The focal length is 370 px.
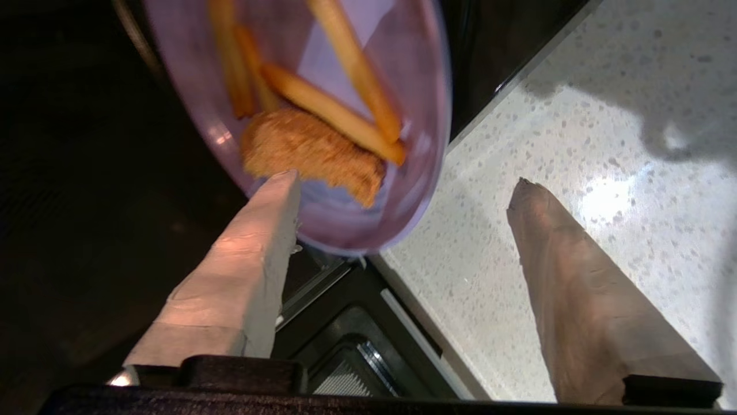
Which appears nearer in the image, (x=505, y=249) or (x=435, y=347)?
(x=505, y=249)

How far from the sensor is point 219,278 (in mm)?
79

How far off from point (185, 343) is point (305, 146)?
0.403 feet

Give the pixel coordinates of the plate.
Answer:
(342, 86)

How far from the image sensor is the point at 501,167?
0.672 feet

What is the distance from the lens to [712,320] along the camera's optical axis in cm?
18.0

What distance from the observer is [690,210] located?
0.162 meters

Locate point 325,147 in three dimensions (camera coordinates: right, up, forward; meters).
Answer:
(-0.021, 0.029, 0.176)

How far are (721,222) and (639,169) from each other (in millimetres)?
38

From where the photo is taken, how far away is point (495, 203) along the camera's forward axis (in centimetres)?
21.7

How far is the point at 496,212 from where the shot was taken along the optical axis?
0.220 metres

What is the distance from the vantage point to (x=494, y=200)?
0.217 meters

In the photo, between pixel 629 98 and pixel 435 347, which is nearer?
pixel 629 98

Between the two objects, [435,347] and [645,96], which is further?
[435,347]

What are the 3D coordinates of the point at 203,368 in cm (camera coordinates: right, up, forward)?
(-2.7, -2.6, 6.0)

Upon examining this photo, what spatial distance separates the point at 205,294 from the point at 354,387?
0.811 feet

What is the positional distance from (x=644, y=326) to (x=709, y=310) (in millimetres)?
159

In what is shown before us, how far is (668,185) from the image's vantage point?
0.162m
